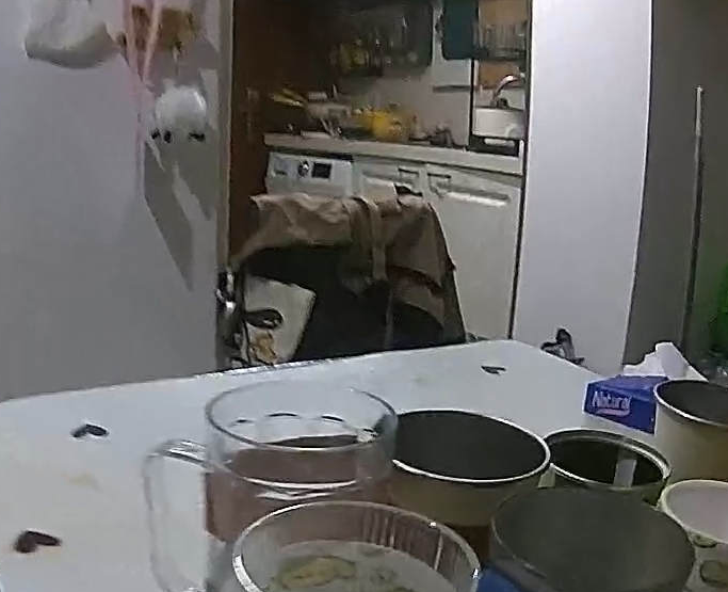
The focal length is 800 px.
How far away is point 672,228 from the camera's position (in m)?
1.923

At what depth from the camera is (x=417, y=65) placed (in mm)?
3258

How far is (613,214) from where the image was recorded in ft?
6.353

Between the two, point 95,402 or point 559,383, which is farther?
point 559,383

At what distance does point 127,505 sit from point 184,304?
893 mm

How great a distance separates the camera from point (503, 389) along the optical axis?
0.750m

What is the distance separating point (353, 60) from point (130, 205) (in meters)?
2.515

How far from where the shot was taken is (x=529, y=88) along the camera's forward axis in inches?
84.55

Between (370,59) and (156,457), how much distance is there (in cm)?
335.2

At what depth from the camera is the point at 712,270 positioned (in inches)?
80.22

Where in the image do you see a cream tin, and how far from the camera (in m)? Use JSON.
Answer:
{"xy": [715, 433], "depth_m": 0.404}

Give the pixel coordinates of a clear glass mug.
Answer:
(294, 460)

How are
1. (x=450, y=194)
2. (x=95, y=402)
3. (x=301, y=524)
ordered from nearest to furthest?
(x=301, y=524), (x=95, y=402), (x=450, y=194)

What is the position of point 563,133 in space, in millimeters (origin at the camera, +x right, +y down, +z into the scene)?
(536, -434, 2054)

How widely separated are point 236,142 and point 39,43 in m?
2.467

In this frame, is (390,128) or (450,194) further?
(390,128)

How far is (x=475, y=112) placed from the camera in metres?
2.417

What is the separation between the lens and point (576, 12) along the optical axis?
1.967 meters

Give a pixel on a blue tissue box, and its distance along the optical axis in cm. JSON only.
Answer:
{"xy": [624, 402], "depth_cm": 58.1}

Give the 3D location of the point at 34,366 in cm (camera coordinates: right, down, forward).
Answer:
(-53.7, 11.0, 122.4)
